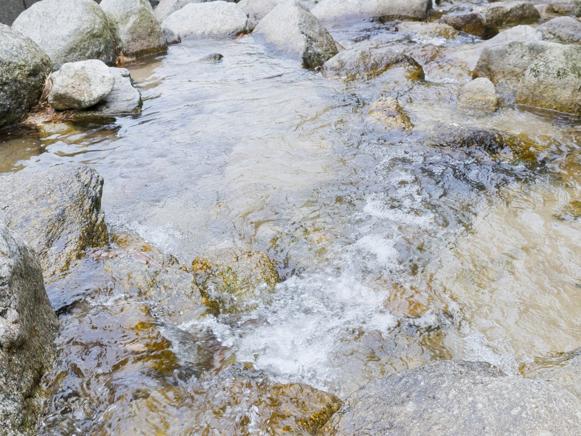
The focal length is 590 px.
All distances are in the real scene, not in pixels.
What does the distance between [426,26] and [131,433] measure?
311 inches

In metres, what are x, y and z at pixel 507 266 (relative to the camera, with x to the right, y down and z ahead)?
(1.32, 0.29, 3.80)

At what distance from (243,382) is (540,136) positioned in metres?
3.97

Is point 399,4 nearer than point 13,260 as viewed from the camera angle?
No

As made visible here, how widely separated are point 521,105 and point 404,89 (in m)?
1.19

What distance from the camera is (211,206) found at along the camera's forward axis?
4.28 m

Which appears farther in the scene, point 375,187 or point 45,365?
point 375,187

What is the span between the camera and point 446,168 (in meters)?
4.88

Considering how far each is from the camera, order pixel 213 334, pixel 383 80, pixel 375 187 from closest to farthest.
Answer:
pixel 213 334 < pixel 375 187 < pixel 383 80

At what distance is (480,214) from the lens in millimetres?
4332

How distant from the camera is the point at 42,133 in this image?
5301mm

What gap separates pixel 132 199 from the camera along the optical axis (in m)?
4.35

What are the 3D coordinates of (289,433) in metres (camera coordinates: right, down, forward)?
(-0.01, 0.87, 2.47)

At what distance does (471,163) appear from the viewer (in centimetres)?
497

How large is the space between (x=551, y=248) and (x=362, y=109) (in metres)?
2.56

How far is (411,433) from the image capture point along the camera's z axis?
2277mm

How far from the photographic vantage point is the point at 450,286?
3599 mm

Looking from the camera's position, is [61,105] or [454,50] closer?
[61,105]

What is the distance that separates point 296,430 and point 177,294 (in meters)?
1.15

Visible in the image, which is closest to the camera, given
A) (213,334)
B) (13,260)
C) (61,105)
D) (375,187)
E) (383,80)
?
(13,260)

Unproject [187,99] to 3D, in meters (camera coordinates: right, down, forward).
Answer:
(-1.14, -1.30, 6.32)

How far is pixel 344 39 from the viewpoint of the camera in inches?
339

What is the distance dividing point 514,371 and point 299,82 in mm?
4599
